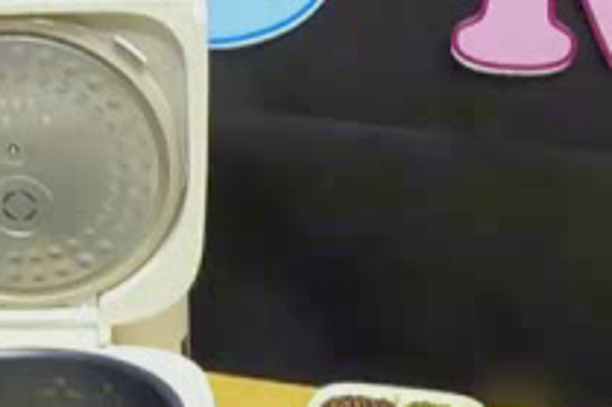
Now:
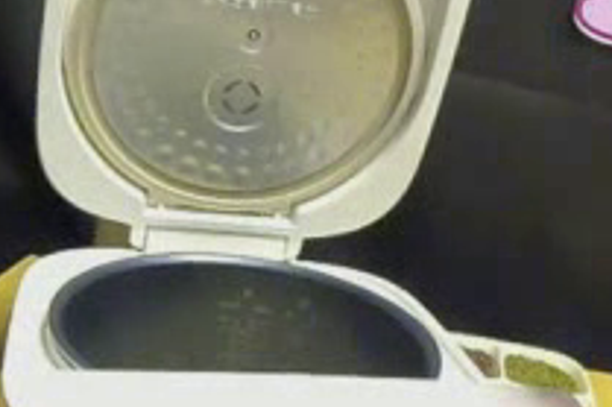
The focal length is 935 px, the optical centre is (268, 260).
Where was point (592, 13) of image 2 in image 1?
[470, 42]
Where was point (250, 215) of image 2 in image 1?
[57, 308]
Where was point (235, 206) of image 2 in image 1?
[42, 301]
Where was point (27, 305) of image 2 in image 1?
out of view
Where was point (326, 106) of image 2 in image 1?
[101, 204]
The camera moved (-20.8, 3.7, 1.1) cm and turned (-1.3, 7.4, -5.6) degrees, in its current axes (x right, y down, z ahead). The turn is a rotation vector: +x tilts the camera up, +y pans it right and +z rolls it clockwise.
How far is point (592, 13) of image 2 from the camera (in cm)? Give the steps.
Match in image 1: (470, 42)
Lens distortion: too large to triangulate
Depth: about 79.7 cm
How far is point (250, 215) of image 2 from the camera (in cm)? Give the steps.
Match in image 1: (57, 308)
Lens distortion: too large to triangulate
Depth: about 58.7 cm
